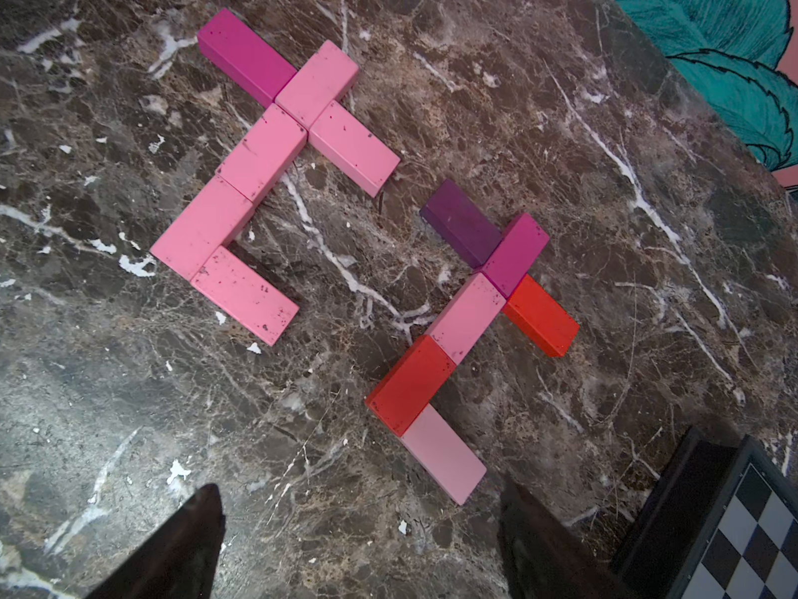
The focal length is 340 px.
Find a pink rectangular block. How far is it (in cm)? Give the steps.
Location: (451, 462)
Opposite edges: (414, 421), (474, 488)
Span in pixels = √((474 − 414)² + (488 − 421)²) = 90 px
Physical span ≈ 5.9 cm
Depth = focal length × physical span ÷ span in pixels = 340 × 5.9 ÷ 90 = 22.3 cm
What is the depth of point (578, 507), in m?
0.260
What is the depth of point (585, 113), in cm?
30.5
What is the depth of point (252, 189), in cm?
21.5
